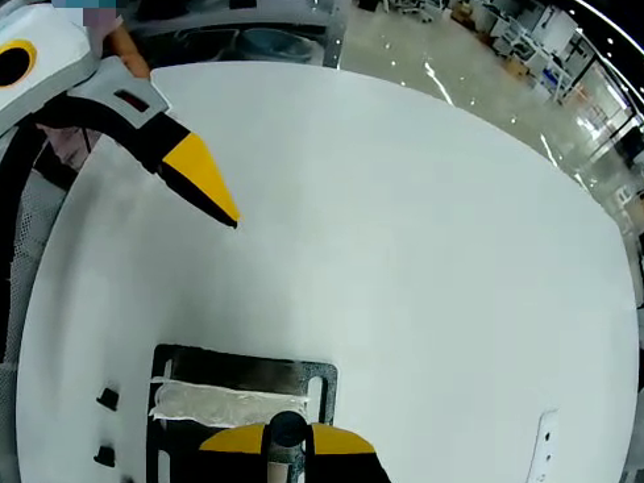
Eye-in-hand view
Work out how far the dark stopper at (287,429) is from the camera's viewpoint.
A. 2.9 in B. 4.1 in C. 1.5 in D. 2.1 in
B. 4.1 in
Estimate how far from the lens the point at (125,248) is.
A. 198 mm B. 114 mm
A. 198 mm
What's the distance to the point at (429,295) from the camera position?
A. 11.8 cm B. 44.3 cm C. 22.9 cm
C. 22.9 cm
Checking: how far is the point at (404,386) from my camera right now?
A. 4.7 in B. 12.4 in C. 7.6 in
C. 7.6 in
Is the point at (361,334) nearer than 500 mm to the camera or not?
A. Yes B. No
A. Yes
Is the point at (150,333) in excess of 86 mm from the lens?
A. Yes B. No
A. Yes
